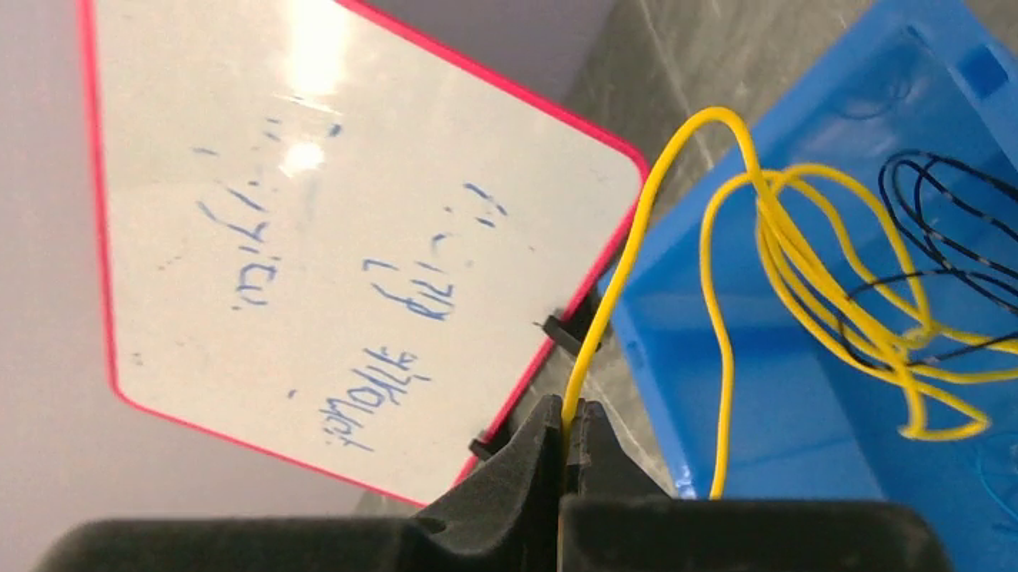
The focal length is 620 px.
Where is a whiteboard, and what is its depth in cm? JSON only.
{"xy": [366, 207], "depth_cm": 37.3}
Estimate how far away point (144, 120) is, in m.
0.34
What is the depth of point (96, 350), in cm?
48.3
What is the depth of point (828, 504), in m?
0.03
